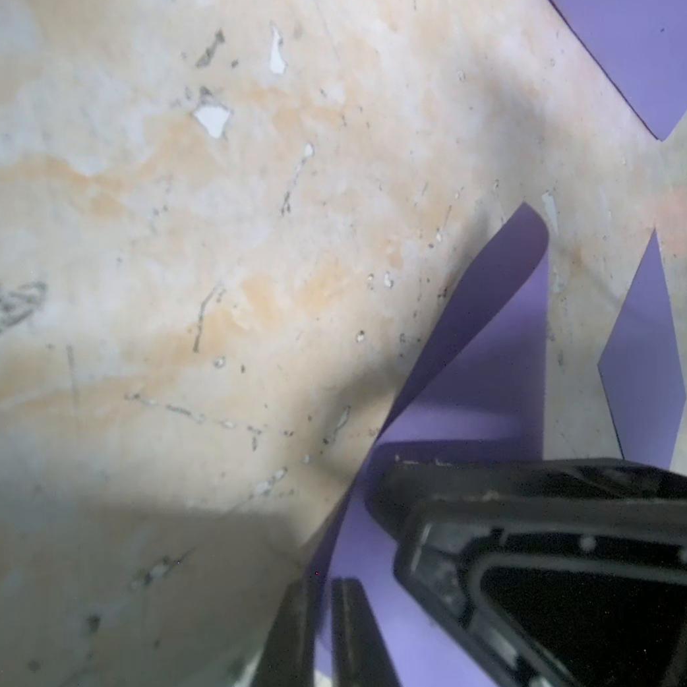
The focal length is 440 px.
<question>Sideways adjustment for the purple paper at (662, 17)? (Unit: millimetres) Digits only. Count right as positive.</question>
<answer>167</answer>
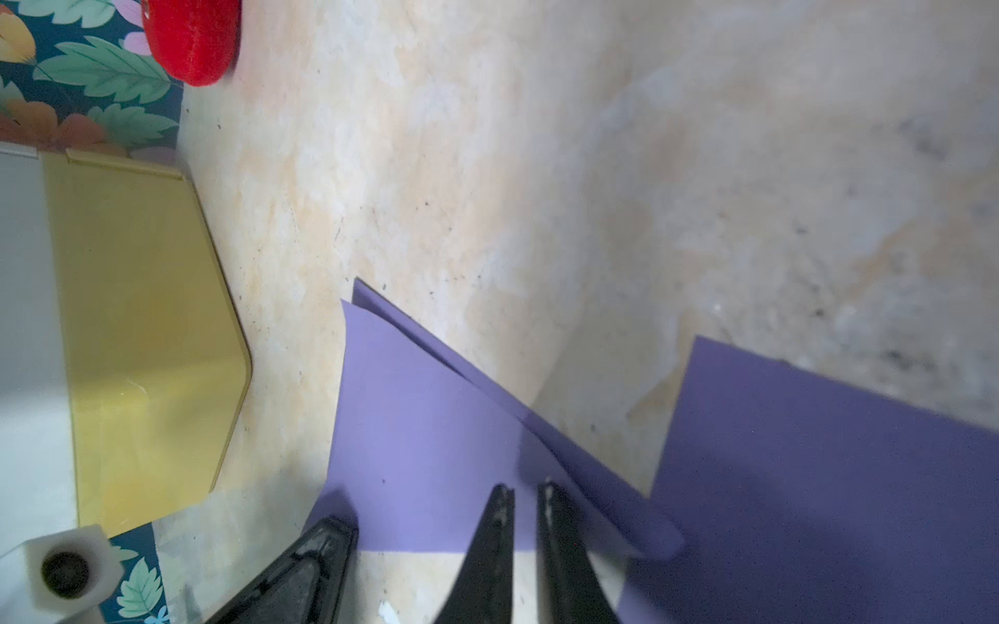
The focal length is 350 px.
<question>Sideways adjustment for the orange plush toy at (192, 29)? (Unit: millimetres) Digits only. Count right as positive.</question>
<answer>-182</answer>
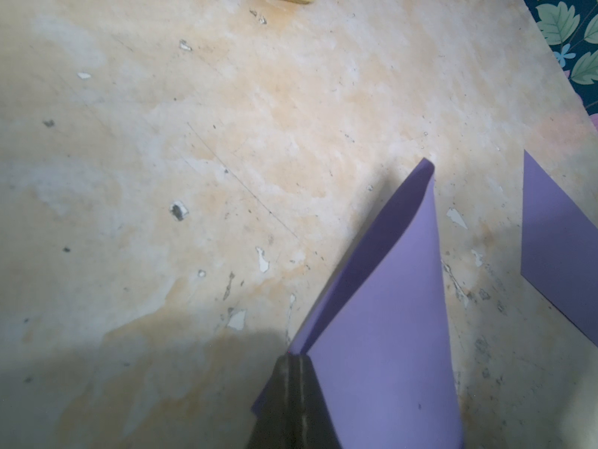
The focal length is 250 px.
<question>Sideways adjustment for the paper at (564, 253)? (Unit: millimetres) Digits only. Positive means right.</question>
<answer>242</answer>
